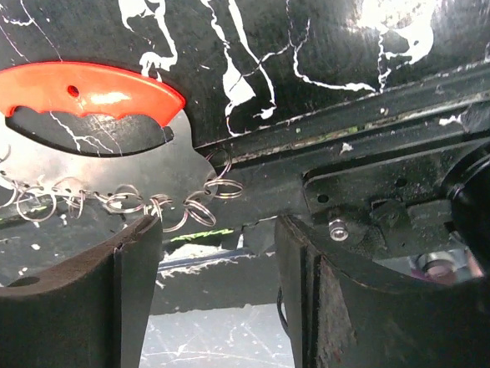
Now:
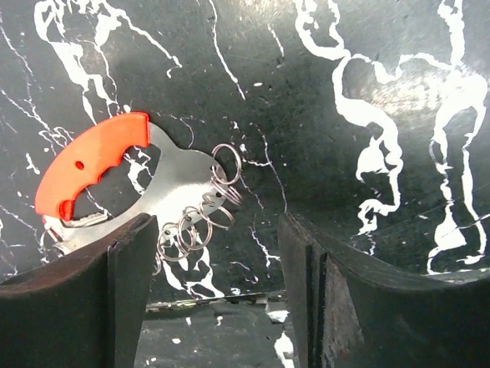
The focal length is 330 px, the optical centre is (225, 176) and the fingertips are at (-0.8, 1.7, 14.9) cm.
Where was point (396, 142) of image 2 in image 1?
out of view
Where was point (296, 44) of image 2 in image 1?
out of view
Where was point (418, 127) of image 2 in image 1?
out of view
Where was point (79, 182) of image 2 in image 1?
out of view
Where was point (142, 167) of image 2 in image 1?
out of view
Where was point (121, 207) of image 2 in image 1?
out of view
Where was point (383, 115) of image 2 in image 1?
out of view
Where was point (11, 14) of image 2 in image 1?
out of view
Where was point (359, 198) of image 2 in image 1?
[136, 53]
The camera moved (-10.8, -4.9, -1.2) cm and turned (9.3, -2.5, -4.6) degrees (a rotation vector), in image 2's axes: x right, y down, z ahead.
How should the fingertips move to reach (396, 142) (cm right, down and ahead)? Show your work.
Match in image 1: out of view, so can't triangulate
Estimated depth: about 16.7 cm
Right of the camera = (x - centre x) * depth / focal length = (396 - 225) * 16.7 / 330 = 8.7 cm
Down from the camera = (y - centre y) * depth / focal length = (142 - 176) * 16.7 / 330 = -1.7 cm
Offset = (right, down, depth) - fingertips = (8.7, -1.7, 16.7) - (-0.8, 1.7, 14.9) = (9.5, -3.4, 1.8) cm
Is that point where the fingertips would close? no
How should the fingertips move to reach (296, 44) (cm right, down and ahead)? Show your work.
Match in image 1: out of view, so can't triangulate
Estimated depth: about 16.0 cm
Right of the camera = (x - centre x) * depth / focal length = (296 - 225) * 16.0 / 330 = 3.4 cm
Down from the camera = (y - centre y) * depth / focal length = (44 - 176) * 16.0 / 330 = -6.4 cm
Offset = (right, down, depth) - fingertips = (3.4, -6.4, 16.0) - (-0.8, 1.7, 14.9) = (4.2, -8.1, 1.1) cm
Is that point where the fingertips would close? no
